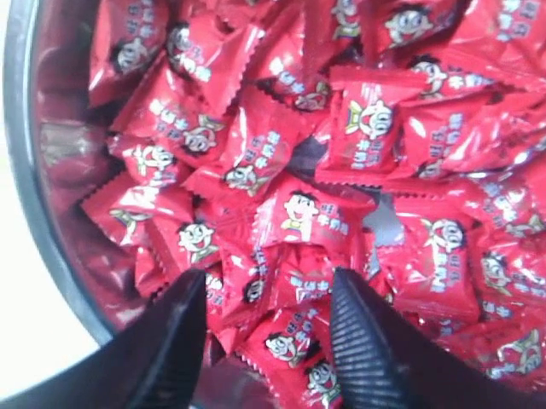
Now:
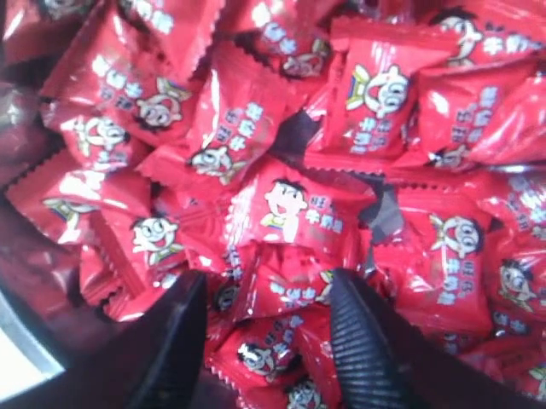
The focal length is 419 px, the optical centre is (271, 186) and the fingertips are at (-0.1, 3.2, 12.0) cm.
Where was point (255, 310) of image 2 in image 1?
[278, 302]
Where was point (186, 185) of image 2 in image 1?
[220, 197]
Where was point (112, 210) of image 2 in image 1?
[162, 218]
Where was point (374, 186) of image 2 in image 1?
[374, 196]
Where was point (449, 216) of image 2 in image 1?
[436, 218]
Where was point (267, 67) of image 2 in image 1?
[282, 104]
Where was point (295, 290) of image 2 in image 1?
[311, 282]
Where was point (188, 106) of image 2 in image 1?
[221, 136]
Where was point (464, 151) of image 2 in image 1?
[441, 164]
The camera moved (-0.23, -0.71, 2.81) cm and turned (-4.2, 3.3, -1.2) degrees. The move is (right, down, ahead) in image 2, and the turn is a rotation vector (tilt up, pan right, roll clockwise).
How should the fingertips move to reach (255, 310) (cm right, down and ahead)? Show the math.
Same point in image 1: (278, 302)
Lens distortion: small
With the camera's turn undone = (278, 302) rotated by (4.2, -3.3, 1.2) degrees = (252, 269)
Disparity in y = 269 - 310 = -41 px
Pixels from centre = 269 - 186 = 83 px
Depth = (focal length * move down - pixels from centre * move ahead) / disparity = (419 * (-0.71) - 83 * 2.81) / (-41) = (-297.49 - 233.23) / (-41) = -530.72 / (-41) = 12.9 cm
Right of the camera = (x - centre x) * depth / focal length = (255 - 271) * 12.9 / 419 = -0.5 cm
Down from the camera = (y - centre y) * depth / focal length = (310 - 186) * 12.9 / 419 = 3.8 cm
Offset = (right, down, depth) - fingertips = (-0.5, 3.8, 12.9) - (-0.1, 3.2, 12.0) = (-0.4, 0.6, 0.9) cm
Between the fingers? maybe
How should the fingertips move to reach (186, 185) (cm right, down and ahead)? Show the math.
Same point in image 1: (220, 197)
Lens distortion: small
With the camera's turn undone = (220, 197) rotated by (4.2, -3.3, 1.2) degrees = (195, 165)
Disparity in y = 165 - 185 = -20 px
Pixels from centre = 165 - 186 = -21 px
Depth = (focal length * move down - pixels from centre * move ahead) / disparity = (419 * (-0.71) - (-21) * 2.81) / (-20) = (-297.49 - (-59.01)) / (-20) = -238.48 / (-20) = 11.9 cm
Right of the camera = (x - centre x) * depth / focal length = (186 - 271) * 11.9 / 419 = -2.4 cm
Down from the camera = (y - centre y) * depth / focal length = (185 - 186) * 11.9 / 419 = 0.0 cm
Offset = (right, down, depth) - fingertips = (-2.4, 0.0, 11.9) - (-0.1, 3.2, 12.0) = (-2.3, -3.2, -0.1) cm
Between the fingers? no
